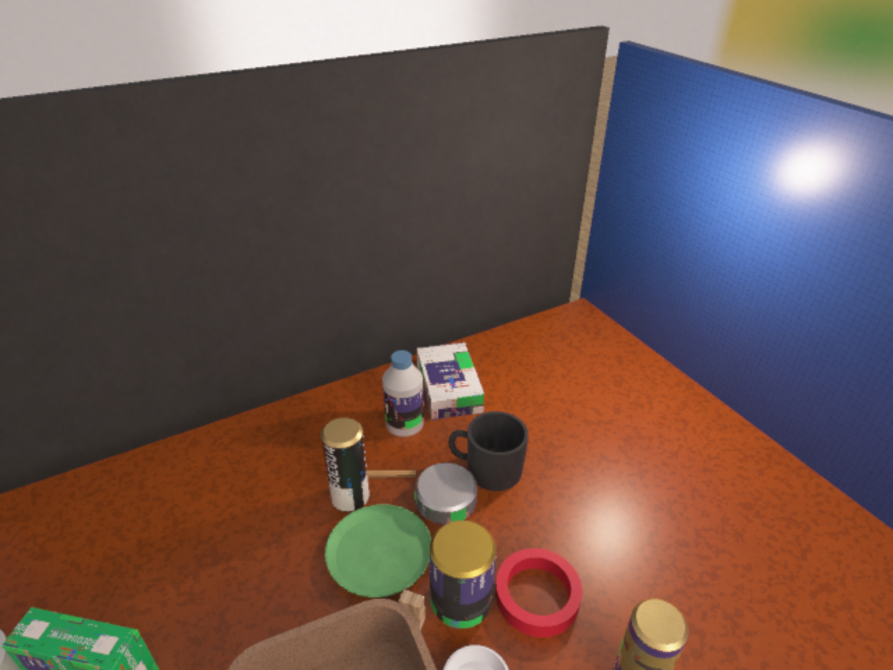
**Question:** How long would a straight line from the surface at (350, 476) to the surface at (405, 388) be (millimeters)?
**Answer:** 162 millimeters

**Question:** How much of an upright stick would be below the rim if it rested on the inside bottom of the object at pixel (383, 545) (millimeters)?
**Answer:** 11 millimeters

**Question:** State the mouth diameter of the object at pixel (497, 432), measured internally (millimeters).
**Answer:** 75 millimeters

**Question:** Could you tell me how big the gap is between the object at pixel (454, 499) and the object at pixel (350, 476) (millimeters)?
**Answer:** 65 millimeters

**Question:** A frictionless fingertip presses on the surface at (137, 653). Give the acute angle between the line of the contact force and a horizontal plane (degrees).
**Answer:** 0 degrees

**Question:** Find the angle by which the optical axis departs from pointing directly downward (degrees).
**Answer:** 53 degrees

